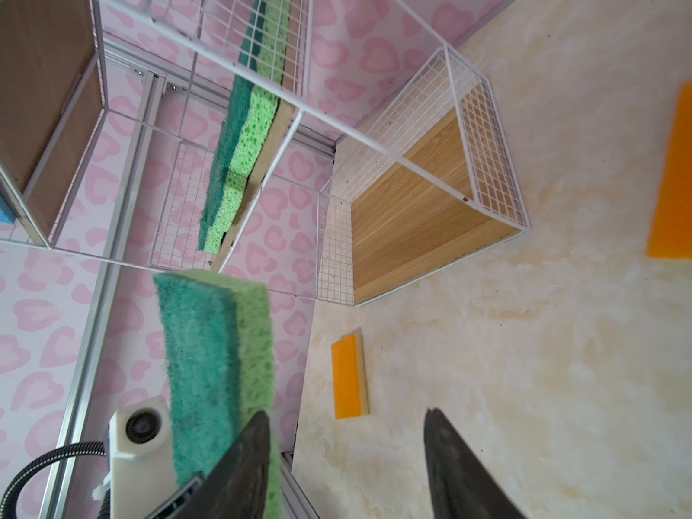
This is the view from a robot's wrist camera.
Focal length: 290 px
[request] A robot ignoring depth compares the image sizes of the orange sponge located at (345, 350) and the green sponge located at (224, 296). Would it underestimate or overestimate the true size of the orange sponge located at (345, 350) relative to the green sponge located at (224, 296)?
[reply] Underestimate
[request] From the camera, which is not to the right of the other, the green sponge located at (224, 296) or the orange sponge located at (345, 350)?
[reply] The green sponge
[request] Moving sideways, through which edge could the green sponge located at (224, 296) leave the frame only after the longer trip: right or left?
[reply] Right
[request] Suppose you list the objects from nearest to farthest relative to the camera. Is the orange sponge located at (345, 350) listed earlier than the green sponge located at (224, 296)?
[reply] No
